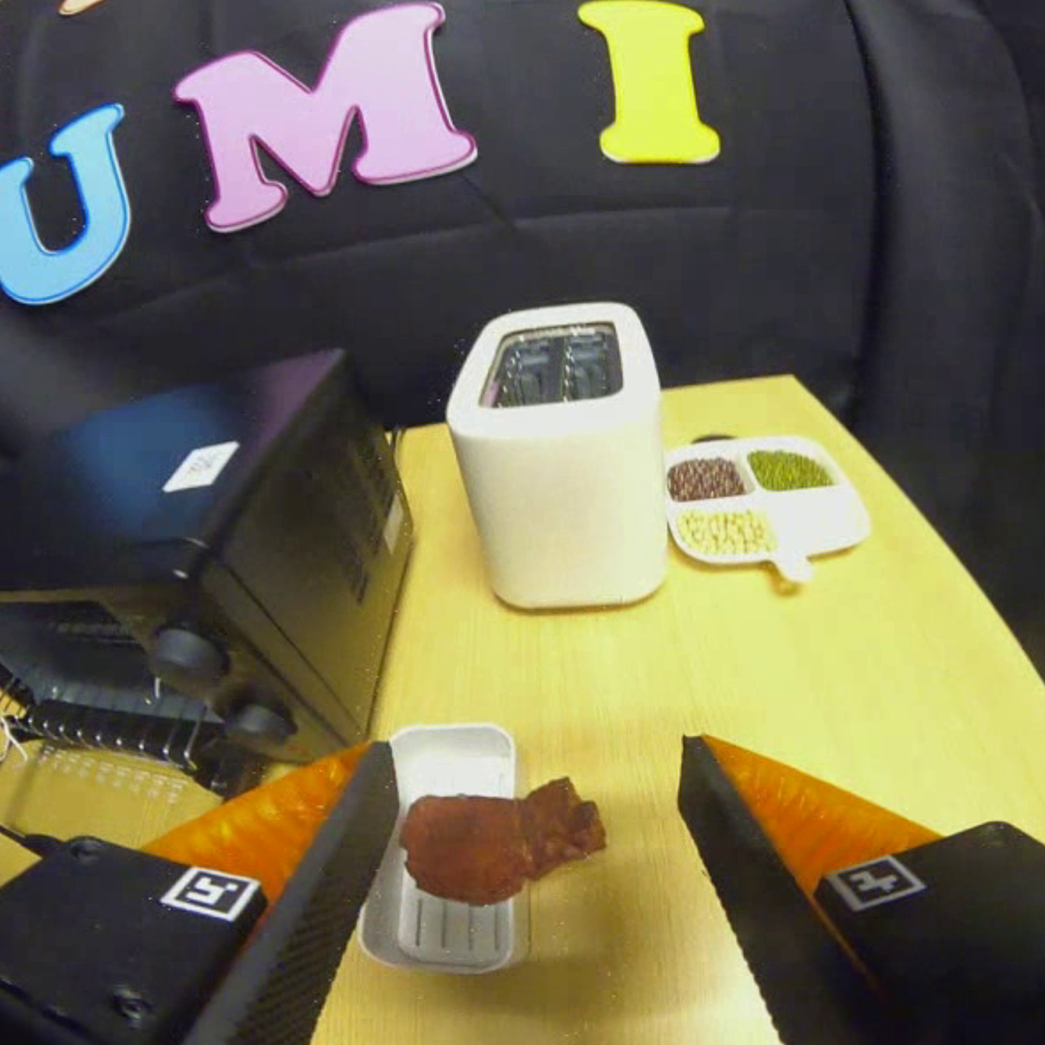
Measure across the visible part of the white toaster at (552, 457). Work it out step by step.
Actual size ~ 11.3 cm
Endpoints: (458, 464), (664, 450)
Size in pixels = sqrt((664 - 458)**2 + (464 - 450)**2) = 206 px
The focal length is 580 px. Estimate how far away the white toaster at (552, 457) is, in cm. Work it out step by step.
Depth = focal length * actual size / size in pixels = 580 * 11.3 / 206 = 31.8 cm
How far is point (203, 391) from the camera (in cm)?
34.5
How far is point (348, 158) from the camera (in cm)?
54.9
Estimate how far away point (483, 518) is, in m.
0.34
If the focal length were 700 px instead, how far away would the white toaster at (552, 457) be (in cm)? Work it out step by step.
Depth = focal length * actual size / size in pixels = 700 * 11.3 / 206 = 38.4 cm
